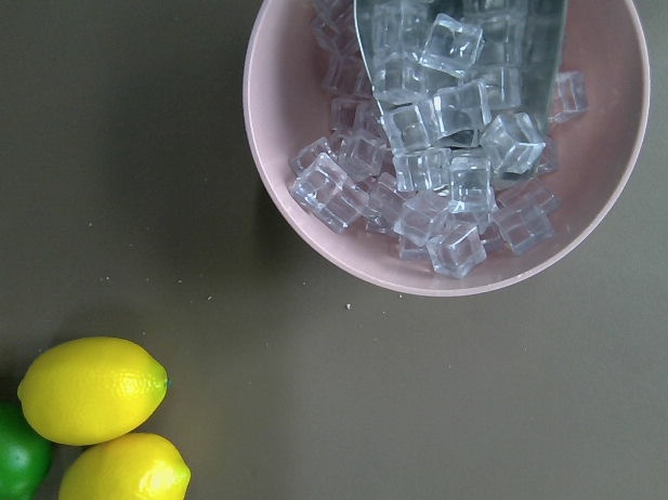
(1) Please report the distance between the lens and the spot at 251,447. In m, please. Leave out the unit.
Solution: 0.367
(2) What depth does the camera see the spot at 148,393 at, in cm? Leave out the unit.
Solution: 32.3
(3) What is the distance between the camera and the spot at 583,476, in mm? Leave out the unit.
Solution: 363
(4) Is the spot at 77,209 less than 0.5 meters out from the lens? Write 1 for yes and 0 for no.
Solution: 1
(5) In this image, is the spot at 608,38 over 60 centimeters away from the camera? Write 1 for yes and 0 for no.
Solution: 0
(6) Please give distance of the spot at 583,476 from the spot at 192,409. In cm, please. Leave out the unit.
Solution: 28.9
